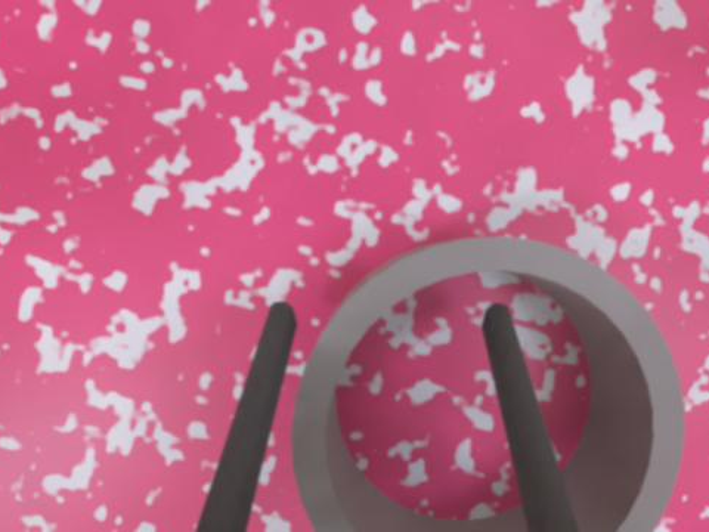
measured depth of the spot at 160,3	10.3 cm.
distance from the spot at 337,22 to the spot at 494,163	5.8 cm.
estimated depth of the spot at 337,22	10.1 cm.
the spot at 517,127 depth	10.0 cm.
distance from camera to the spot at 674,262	9.9 cm.
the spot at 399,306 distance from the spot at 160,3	10.5 cm.
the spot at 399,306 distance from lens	10.4 cm.
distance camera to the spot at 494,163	10.1 cm.
